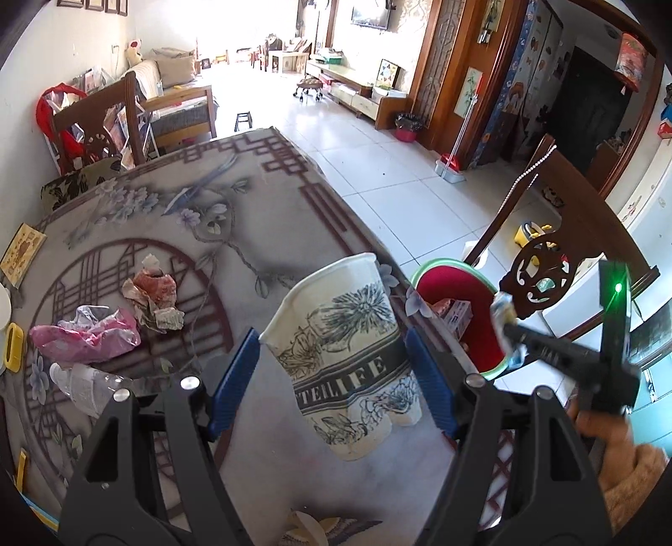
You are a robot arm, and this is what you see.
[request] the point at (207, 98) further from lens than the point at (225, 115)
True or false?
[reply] false
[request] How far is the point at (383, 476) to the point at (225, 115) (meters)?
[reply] They're about 3.04 metres apart.
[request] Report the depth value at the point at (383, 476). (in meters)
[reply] I'd estimate 0.20 metres.
